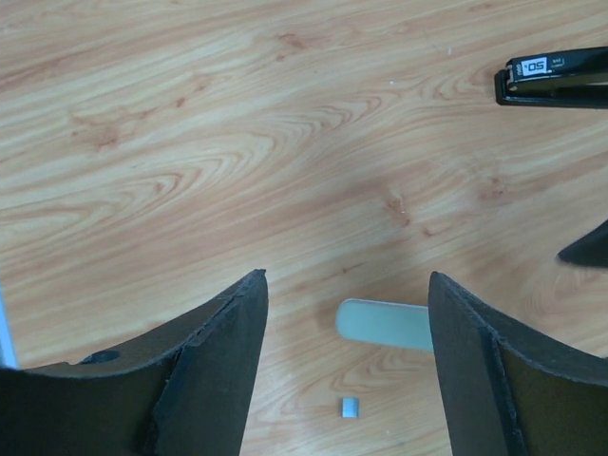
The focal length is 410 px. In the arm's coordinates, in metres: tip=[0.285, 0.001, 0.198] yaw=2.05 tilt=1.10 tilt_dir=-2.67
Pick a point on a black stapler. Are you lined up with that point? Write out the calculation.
Black stapler: at (562, 78)
Where the gripper would land if lowered vertically: (343, 299)
Offset right in the image ≈ 0.178 m
Offset up in the image ≈ 0.182 m
Image right, in the arm's axes = (cos(yaw), sin(yaw)) = (cos(2.05), sin(2.05)) = (-0.461, 0.887)
Image up, in the arm's axes = (-sin(yaw), cos(yaw)) = (-0.887, -0.461)
Move = offset right × image right + offset up × image up = 0.178 × (-0.461, 0.887) + 0.182 × (-0.887, -0.461) = (-0.243, 0.074) m
New position = tip + move = (0.285, 0.001) + (-0.243, 0.074) = (0.042, 0.075) m
Length of the move = √((-0.243)² + 0.074²) = 0.254 m
Lined up (within 0.02 m)? 0.254 ≥ 0.02, so no
